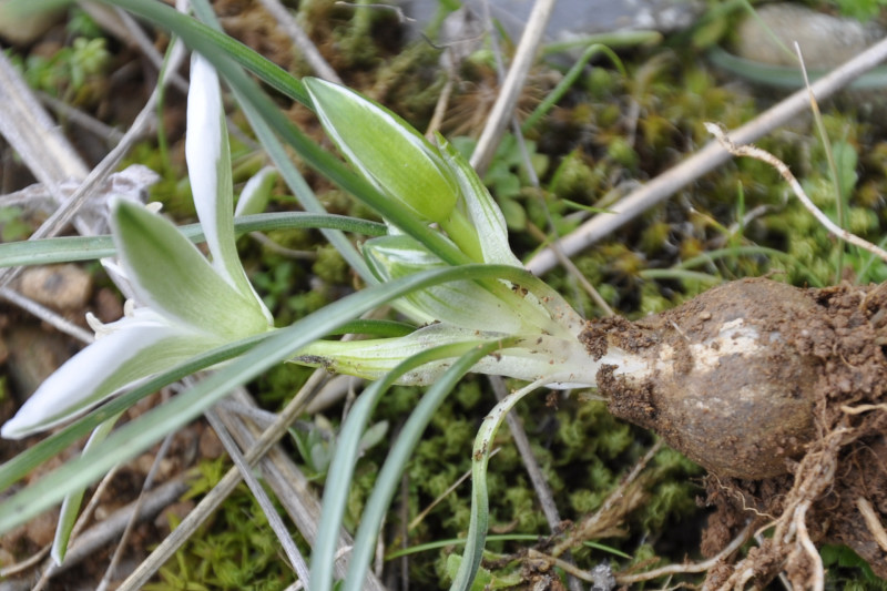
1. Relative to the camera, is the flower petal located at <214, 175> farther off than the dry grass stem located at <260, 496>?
No.
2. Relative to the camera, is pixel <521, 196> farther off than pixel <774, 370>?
Yes.
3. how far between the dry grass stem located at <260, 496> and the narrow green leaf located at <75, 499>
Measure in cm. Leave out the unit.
1.9
